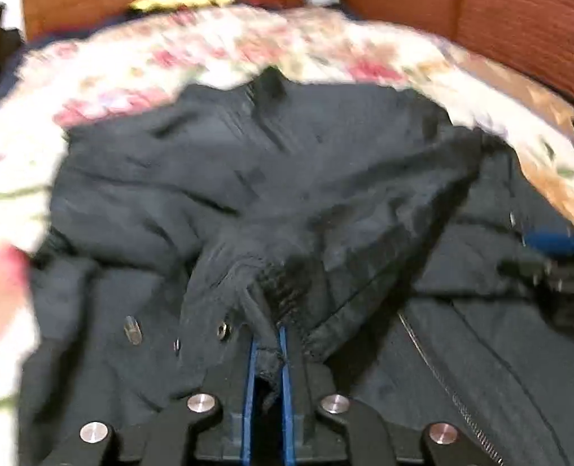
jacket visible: Y.
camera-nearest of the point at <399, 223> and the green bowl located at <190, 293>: Not visible.
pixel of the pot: Pot not found.
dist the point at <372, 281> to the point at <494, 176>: 9.2 inches.
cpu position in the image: Cpu not visible.
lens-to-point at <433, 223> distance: 10.0 inches.
